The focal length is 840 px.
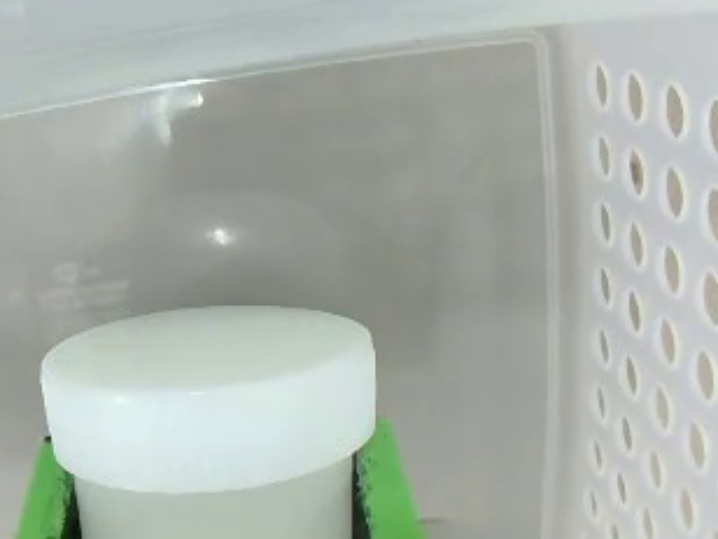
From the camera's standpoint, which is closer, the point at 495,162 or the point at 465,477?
the point at 495,162

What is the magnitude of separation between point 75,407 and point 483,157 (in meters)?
0.09

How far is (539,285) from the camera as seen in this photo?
165 millimetres

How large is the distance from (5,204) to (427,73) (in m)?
0.08

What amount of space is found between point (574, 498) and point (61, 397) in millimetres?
115

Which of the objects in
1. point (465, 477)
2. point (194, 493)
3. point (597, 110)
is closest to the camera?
point (194, 493)

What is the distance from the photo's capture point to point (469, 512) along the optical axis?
183 mm

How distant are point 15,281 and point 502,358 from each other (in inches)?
3.82

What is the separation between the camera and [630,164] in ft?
0.45

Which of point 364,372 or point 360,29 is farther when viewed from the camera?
point 364,372

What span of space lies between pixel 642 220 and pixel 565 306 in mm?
36

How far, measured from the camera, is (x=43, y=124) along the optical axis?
0.14 meters

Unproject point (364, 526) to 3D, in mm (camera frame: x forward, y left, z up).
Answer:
(121, -2, -38)

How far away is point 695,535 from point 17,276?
12.9cm

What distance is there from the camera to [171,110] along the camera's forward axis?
0.14m

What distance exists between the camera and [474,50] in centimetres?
14.8

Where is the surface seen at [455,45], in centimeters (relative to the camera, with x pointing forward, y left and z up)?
(14.7, -1.8, 3.9)

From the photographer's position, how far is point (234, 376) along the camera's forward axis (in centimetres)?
11.9

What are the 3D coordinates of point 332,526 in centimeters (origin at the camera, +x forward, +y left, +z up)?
(12.7, 0.3, -4.0)

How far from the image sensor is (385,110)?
0.490ft

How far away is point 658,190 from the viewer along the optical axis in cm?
12.7

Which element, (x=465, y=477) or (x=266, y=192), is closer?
(x=266, y=192)

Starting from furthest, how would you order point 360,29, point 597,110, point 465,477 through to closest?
point 465,477 > point 597,110 > point 360,29
